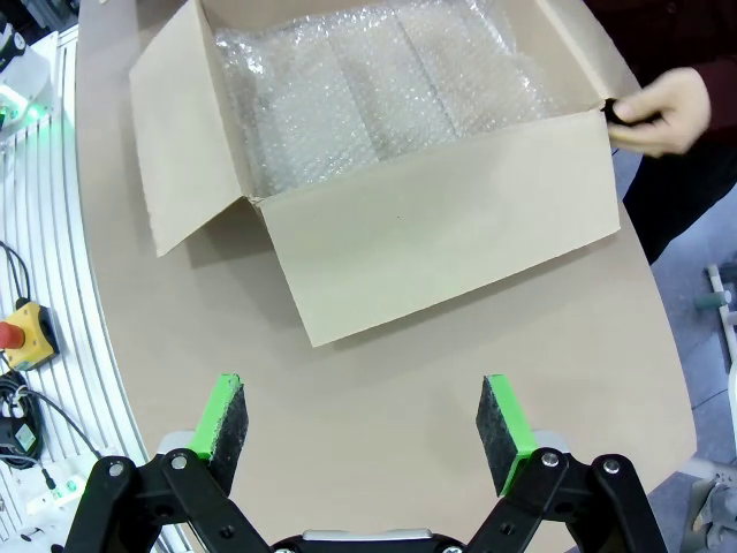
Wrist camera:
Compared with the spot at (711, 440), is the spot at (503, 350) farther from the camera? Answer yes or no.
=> no
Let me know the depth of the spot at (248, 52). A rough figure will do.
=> 42cm
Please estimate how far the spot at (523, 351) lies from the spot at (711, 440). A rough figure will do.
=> 159cm
